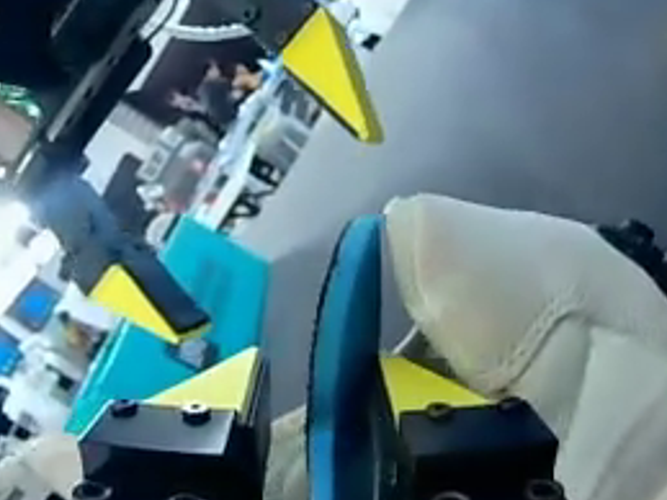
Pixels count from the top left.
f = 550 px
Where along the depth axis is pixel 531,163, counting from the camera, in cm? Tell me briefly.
Around 30.7 cm.
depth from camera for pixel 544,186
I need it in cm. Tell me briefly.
Maybe 28.3 cm.
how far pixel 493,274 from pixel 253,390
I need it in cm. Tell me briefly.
Estimated: 5.1 cm.
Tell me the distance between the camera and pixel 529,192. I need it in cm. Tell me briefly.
Looks like 29.5 cm.
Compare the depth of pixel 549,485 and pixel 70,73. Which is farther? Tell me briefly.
Probably pixel 70,73.
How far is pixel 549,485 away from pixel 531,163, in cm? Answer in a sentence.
That's roughly 26.0 cm.
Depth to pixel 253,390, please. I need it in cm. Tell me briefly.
Roughly 10.4 cm.
